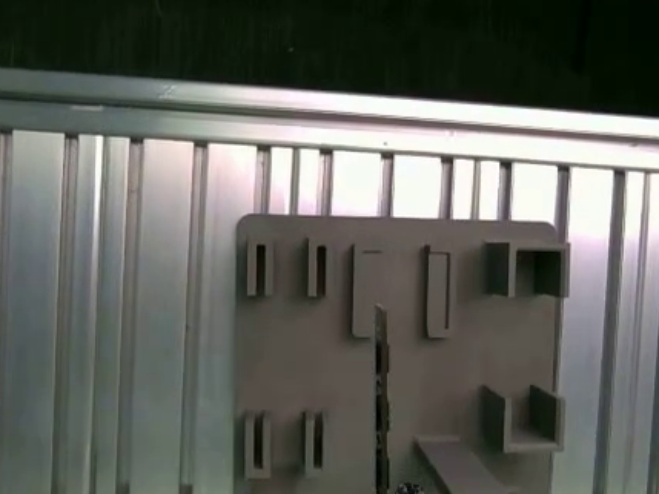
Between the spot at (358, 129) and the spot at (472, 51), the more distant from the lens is the spot at (472, 51).
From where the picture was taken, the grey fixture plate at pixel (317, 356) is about 38.3 cm away.
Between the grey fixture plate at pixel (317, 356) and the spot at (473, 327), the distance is 10.3 cm.
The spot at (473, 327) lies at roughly 38.9 cm from the camera.
